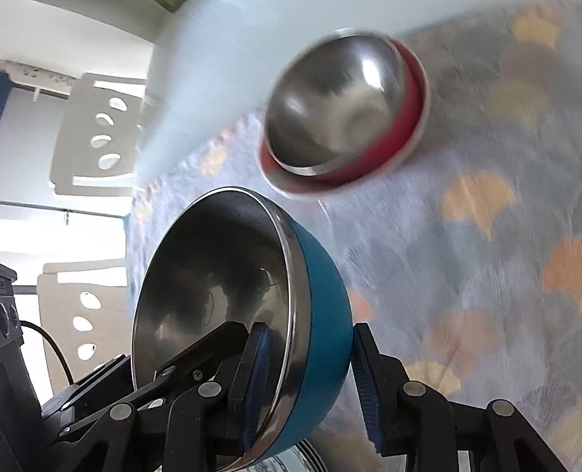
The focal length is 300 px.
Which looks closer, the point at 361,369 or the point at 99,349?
the point at 361,369

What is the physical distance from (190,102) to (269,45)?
0.172m

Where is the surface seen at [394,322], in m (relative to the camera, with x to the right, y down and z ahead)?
(0.077, 0.064, 0.211)

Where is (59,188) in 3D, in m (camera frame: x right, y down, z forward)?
(-0.509, -0.112, 0.514)

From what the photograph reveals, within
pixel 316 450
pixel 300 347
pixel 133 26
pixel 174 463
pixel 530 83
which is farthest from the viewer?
pixel 133 26

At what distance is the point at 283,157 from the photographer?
21.8 cm

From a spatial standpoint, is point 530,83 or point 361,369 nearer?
point 361,369

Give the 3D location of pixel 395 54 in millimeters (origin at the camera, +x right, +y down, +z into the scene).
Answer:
(67, -120, 164)

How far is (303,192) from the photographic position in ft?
0.687

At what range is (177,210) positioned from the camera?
15.80 inches

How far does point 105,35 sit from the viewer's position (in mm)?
555

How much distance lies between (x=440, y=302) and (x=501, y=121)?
14.4cm

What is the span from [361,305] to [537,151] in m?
0.182

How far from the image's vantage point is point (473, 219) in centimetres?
18.5

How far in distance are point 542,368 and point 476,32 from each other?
27.2cm

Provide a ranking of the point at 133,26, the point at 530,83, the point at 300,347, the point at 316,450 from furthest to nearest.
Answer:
the point at 133,26
the point at 316,450
the point at 530,83
the point at 300,347

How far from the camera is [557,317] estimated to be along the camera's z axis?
0.138m

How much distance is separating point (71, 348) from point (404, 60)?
81.3 centimetres

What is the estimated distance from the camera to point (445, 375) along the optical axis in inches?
7.15

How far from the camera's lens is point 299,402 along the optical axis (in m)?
0.090

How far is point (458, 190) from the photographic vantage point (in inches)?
7.59

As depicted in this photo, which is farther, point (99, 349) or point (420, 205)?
point (99, 349)

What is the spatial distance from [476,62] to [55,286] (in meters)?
0.825
